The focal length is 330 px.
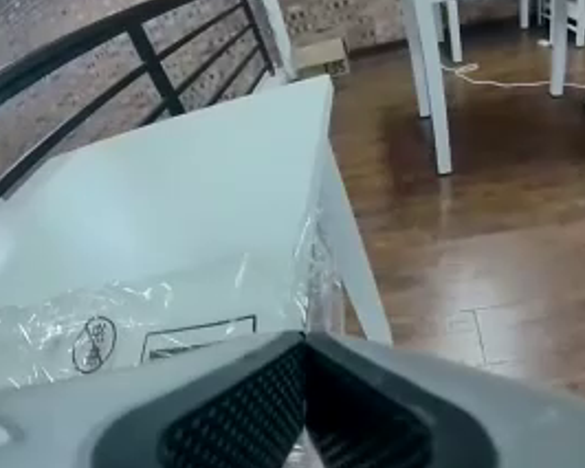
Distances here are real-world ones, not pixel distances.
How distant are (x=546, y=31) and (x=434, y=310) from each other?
92.68 inches

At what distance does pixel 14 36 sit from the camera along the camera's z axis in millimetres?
2616

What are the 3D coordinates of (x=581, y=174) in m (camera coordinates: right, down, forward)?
(1.087, -0.178, 0.988)

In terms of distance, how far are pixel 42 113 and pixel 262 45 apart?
9.770ft

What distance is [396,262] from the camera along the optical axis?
3.579 ft

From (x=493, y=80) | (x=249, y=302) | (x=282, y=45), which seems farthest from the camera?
(x=282, y=45)

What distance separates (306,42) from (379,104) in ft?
3.537

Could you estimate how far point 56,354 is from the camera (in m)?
0.222

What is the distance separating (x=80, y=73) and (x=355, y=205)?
3.311 metres

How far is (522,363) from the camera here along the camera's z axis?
0.744 meters

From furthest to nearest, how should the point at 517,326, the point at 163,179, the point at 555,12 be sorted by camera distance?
the point at 555,12
the point at 517,326
the point at 163,179

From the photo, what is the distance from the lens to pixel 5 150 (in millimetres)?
3893

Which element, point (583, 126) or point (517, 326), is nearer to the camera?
point (517, 326)

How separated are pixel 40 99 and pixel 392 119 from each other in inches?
155.75

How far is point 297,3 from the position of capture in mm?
2180

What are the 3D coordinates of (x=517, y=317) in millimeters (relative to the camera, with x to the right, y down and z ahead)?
(615, 253, 819)

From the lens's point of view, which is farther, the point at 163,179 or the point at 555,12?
the point at 555,12

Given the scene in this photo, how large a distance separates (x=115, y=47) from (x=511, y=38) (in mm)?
3438

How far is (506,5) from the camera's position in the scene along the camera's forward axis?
6.141 ft

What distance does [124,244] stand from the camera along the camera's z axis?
0.942 ft

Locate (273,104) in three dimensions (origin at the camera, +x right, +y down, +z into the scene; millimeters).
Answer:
(-24, -157, 383)

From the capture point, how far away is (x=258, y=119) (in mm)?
367

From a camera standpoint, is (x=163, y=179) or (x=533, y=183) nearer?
(x=163, y=179)
